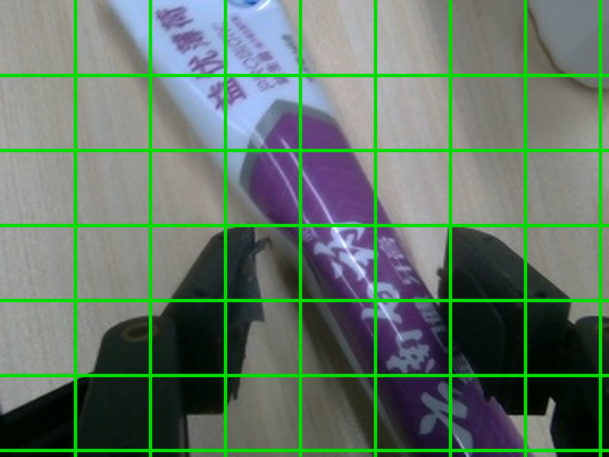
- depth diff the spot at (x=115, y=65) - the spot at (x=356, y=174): 2.1cm
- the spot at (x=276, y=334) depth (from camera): 11.8cm
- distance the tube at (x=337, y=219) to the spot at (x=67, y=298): 7.9cm
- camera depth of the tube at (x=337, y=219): 9.3cm
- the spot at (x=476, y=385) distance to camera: 7.6cm
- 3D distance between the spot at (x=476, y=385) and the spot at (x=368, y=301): 2.6cm
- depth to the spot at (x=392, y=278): 9.0cm
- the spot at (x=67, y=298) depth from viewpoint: 11.5cm
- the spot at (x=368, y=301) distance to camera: 8.9cm
